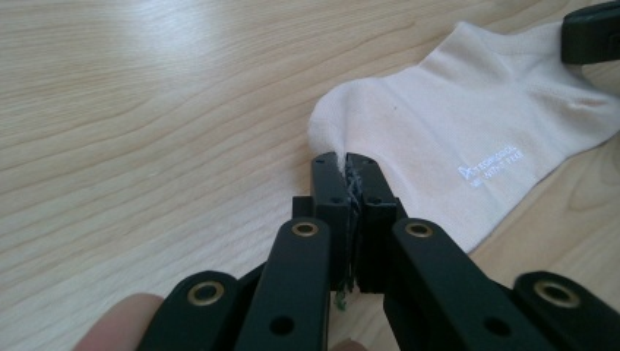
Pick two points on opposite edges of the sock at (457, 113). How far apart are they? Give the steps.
True size ≈ 8.3 cm
Edge pixels: (418, 65), (524, 195)
Size in pixels = √((524 − 418)² + (195 − 65)²) = 168 px
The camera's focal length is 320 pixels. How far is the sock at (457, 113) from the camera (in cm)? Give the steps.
Depth = focal length × true size ÷ size in pixels = 320 × 8.3 ÷ 168 = 15.8 cm
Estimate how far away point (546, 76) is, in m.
0.172
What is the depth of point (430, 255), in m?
0.064
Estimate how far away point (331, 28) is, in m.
0.174
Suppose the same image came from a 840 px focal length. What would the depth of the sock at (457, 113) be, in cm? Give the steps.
Depth = focal length × true size ÷ size in pixels = 840 × 8.3 ÷ 168 = 41.5 cm
